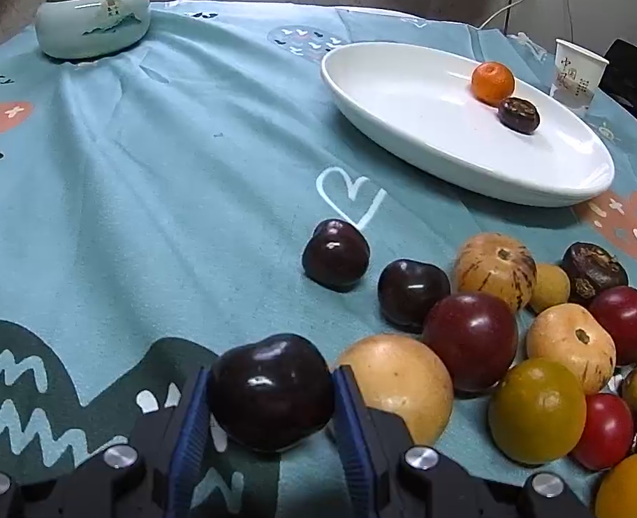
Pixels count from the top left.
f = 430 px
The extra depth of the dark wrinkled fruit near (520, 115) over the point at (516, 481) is 8 inches.
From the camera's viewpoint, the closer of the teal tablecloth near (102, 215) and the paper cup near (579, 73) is the teal tablecloth.
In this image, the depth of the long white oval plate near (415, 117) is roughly 13 inches.
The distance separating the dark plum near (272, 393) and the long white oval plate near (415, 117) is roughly 11 inches.
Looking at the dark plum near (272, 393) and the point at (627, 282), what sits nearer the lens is the dark plum near (272, 393).
